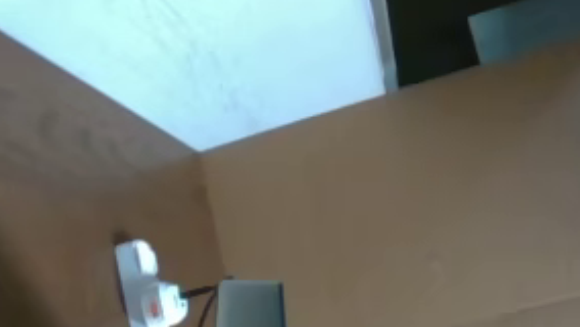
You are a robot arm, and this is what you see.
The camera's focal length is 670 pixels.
how far away is pixel (344, 97) from the camera in this shot
Give it in cm. Return JSON. Answer: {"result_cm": 114.4}
Next: pixel (39, 142) or pixel (550, 195), which is closer to the camera? Return JSON. Answer: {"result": "pixel (39, 142)"}
Tell me the distance from the camera to pixel (174, 17). Give it in cm. Return JSON. Answer: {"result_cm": 75.3}
Work out how far pixel (550, 195) is from pixel (211, 281). Give it in cm. Return JSON. Answer: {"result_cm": 56.3}
From the camera, how far is pixel (297, 272) in cm? Return JSON. Answer: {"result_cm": 114.3}
Judging from the image, how far is pixel (39, 142) from pixel (174, 17) in cm? Return JSON. Answer: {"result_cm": 20.5}
From where this photo was taken, how far away is pixel (309, 266) in cm? Return JSON. Answer: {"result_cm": 114.0}
Give me the depth of pixel (211, 281). Give it in cm. Return JSON. Answer: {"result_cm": 109.3}
